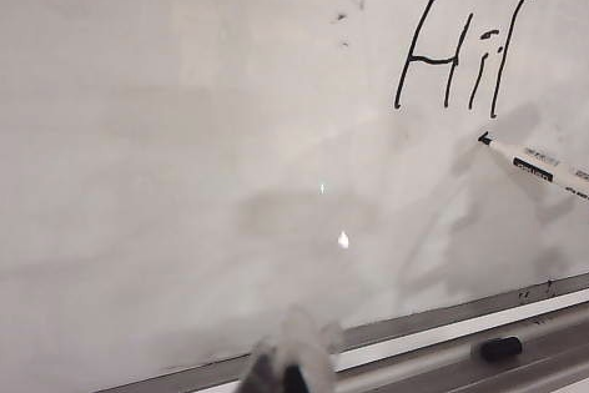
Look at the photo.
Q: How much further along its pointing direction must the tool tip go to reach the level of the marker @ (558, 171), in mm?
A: 262 millimeters
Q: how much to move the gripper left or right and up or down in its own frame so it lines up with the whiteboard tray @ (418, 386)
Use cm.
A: Right by 7.6 centimeters, then down by 29.1 centimeters
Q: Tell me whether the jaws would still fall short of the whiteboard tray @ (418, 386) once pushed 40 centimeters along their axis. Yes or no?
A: No
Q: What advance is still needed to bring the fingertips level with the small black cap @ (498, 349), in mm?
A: 272 millimeters
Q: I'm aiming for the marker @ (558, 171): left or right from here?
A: Right
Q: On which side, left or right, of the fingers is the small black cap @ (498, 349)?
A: Right
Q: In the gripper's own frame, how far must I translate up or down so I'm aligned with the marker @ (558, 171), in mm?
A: Down by 120 millimeters
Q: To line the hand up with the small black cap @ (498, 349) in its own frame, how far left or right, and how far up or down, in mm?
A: Right by 149 millimeters, then down by 302 millimeters
